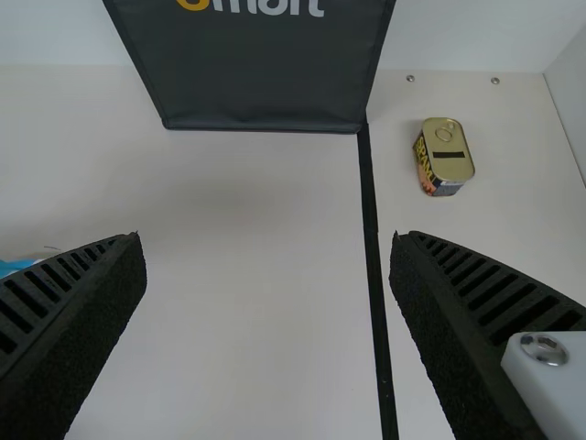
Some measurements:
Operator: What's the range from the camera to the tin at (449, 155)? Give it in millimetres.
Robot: 464 millimetres
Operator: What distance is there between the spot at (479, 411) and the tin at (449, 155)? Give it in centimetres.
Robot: 45.1 centimetres
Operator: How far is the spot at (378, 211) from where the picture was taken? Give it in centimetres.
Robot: 47.9 centimetres
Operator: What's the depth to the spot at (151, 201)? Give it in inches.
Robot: 18.8 inches
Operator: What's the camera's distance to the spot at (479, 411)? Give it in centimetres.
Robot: 6.3 centimetres
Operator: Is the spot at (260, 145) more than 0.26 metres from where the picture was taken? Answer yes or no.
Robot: yes
